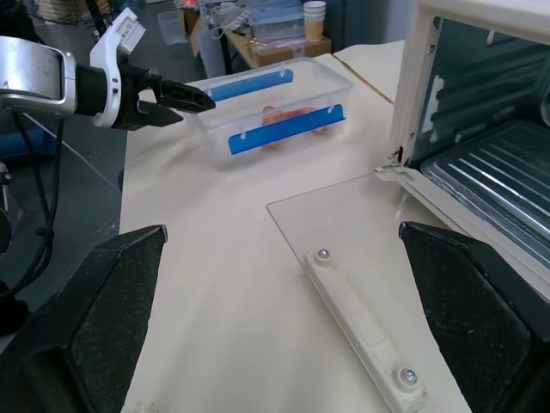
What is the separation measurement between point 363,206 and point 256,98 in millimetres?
264

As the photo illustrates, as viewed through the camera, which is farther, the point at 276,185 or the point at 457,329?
the point at 276,185

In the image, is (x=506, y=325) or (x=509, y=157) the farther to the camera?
(x=509, y=157)

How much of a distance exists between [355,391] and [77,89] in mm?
343

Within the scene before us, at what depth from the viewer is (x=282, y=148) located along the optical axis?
441 millimetres

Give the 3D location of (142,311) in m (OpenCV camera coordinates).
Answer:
(-0.031, 0.026, 0.081)

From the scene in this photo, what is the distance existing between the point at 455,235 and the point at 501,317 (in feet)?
0.09

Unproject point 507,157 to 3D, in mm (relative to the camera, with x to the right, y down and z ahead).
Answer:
(228, -45, 322)

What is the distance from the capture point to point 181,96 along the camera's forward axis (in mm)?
380

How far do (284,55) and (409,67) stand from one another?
2.714 feet

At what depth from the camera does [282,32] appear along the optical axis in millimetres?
1054

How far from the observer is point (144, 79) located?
353 mm

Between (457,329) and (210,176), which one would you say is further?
(210,176)

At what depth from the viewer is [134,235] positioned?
0.279ft

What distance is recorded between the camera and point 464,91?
307mm

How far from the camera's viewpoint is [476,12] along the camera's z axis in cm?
21.9

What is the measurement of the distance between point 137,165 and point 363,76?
15.44 inches

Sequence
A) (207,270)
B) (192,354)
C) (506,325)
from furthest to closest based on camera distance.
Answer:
(207,270) → (192,354) → (506,325)

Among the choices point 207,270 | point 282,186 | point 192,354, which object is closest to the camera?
point 192,354

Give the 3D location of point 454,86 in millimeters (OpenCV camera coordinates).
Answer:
(164, -105, 298)

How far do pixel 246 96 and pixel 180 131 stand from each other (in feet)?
0.36

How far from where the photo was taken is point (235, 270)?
0.999 ft

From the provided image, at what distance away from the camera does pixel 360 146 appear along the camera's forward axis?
43.2 cm
